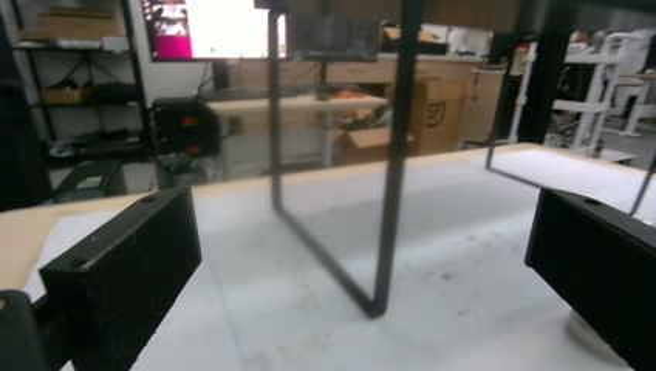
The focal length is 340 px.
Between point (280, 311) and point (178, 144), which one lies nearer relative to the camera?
point (280, 311)

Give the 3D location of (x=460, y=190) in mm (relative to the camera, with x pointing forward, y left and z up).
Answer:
(455, -178, -6)

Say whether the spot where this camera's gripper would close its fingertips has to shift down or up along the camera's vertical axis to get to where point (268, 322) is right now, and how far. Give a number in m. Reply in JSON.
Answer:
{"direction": "down", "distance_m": 0.083}

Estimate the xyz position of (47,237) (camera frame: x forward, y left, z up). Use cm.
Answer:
(34.7, 29.3, -5.3)

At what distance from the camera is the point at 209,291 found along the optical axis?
250mm

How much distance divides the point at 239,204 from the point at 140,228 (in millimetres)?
332

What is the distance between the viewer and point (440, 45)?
296.1 centimetres

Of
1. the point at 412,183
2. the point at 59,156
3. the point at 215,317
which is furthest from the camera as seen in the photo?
the point at 59,156

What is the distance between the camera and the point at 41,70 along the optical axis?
2.46 m

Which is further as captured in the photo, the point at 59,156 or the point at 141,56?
the point at 141,56

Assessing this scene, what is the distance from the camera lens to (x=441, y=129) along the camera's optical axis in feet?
9.01

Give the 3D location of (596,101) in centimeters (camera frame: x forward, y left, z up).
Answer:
(249.1, -200.2, 63.7)

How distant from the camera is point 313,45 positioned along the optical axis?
1.72 metres

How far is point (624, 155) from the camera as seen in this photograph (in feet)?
9.03

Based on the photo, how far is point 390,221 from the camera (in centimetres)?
19.9

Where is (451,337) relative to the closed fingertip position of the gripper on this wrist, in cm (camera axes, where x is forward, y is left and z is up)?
(10.2, -6.9, -9.0)

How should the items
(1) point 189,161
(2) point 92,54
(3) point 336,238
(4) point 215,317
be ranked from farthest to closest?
1. (2) point 92,54
2. (1) point 189,161
3. (3) point 336,238
4. (4) point 215,317

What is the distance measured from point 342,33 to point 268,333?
1.76 metres

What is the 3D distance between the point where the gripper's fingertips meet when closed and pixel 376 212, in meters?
0.27

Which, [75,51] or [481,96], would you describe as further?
[481,96]

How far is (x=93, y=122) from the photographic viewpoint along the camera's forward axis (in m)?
2.68

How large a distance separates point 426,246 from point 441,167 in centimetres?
25.6

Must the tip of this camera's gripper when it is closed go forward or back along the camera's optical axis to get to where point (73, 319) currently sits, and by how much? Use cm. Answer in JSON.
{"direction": "back", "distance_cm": 5.9}

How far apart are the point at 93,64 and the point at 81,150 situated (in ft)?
2.34

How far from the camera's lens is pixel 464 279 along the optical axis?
0.896ft

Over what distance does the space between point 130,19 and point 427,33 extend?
7.814 ft

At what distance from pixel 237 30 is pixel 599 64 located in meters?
2.44
